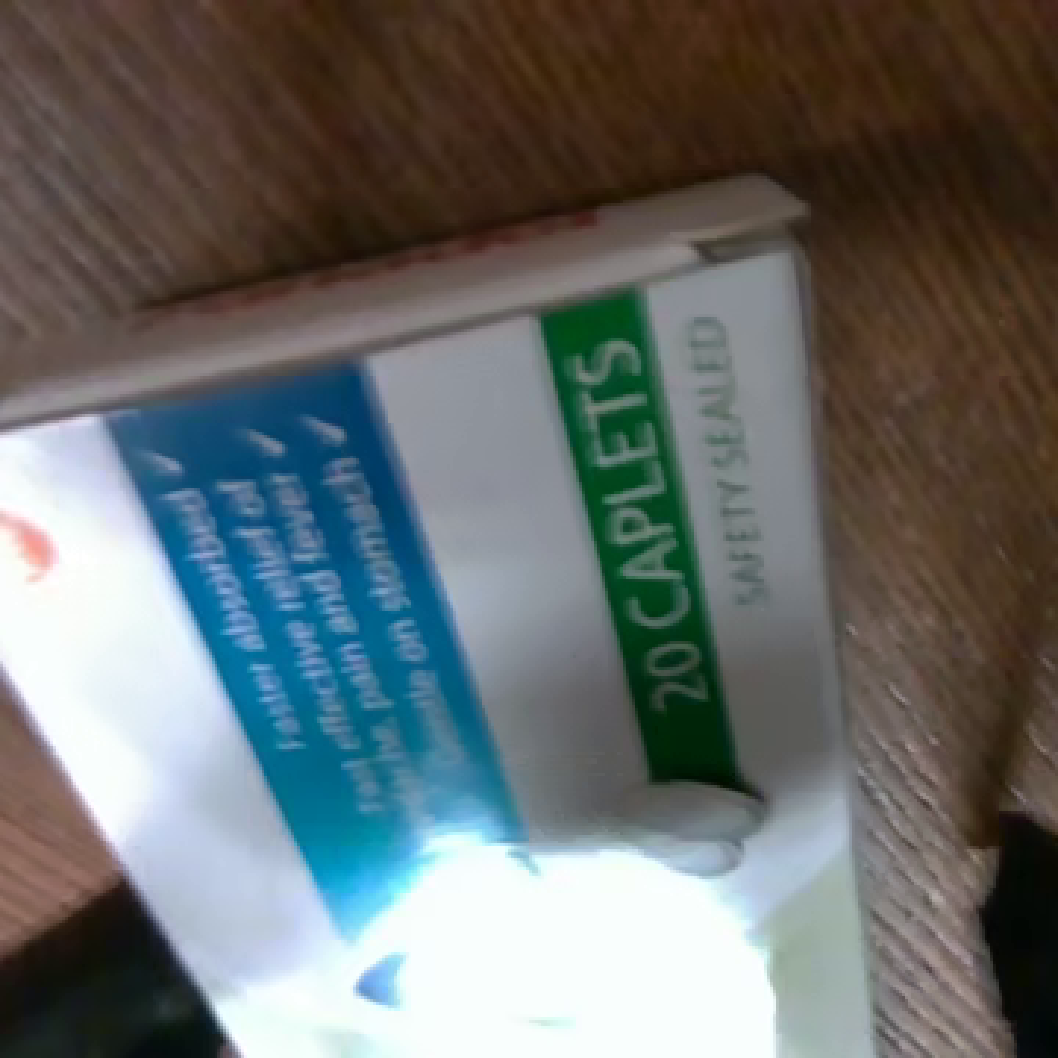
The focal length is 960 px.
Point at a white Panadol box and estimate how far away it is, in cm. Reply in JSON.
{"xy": [377, 553], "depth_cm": 5.2}
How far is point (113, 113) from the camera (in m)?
0.069
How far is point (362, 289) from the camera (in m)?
0.062
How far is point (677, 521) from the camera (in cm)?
5.3
